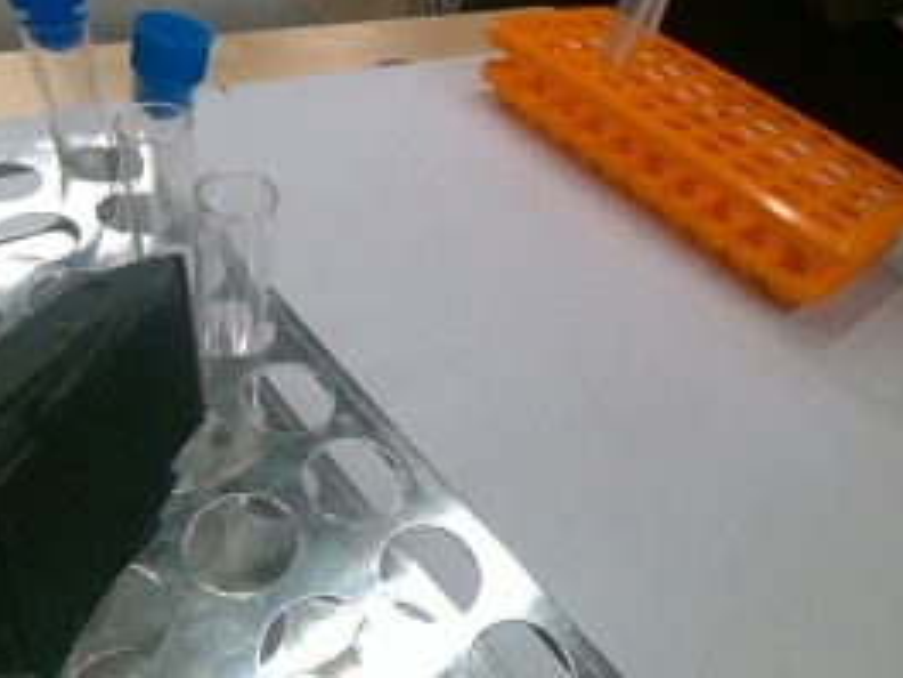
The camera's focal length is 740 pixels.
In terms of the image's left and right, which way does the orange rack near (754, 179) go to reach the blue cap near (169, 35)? left
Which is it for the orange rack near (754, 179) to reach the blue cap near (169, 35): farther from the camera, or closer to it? closer
